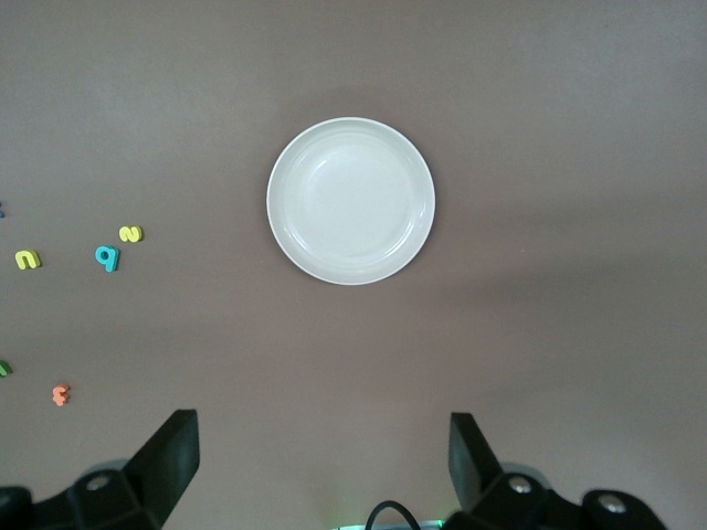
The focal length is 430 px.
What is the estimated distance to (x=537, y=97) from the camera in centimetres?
49.2

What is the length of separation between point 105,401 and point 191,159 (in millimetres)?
375

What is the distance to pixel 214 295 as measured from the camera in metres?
0.565

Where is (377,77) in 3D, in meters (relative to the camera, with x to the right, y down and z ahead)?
(0.024, -0.217, 0.489)

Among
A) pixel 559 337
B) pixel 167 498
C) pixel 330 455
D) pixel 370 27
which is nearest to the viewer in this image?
pixel 167 498

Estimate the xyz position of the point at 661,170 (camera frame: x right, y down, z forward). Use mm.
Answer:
(369, -116, 512)

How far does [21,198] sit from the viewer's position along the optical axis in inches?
20.94

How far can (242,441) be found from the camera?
2.051 ft

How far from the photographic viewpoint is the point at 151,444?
124 mm

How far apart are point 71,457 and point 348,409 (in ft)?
1.407

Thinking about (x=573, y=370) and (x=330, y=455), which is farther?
(x=330, y=455)

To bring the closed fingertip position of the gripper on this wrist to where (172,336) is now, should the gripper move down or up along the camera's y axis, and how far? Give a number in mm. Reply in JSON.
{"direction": "down", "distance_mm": 35}

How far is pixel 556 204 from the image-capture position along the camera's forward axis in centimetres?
52.5

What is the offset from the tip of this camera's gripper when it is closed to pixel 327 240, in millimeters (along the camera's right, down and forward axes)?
(-25, -93, 374)

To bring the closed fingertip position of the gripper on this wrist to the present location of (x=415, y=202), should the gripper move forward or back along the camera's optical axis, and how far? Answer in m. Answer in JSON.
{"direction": "forward", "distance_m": 0.352}

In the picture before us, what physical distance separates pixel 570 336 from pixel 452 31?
412mm

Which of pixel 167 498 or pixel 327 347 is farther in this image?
pixel 327 347

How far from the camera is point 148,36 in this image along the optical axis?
48.0 cm

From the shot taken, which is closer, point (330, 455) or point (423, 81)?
point (423, 81)

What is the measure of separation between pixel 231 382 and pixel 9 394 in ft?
1.066

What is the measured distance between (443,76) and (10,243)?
58.2 centimetres

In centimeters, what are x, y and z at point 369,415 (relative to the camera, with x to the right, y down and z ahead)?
(1.9, 21.3, 60.9)

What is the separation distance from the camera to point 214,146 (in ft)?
1.681

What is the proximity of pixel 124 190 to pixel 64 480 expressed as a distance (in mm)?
469

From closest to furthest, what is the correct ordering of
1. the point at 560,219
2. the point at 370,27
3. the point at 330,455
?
the point at 370,27 < the point at 560,219 < the point at 330,455

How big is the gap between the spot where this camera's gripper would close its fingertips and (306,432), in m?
0.493

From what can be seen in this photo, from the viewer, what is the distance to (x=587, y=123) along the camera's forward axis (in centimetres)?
49.9
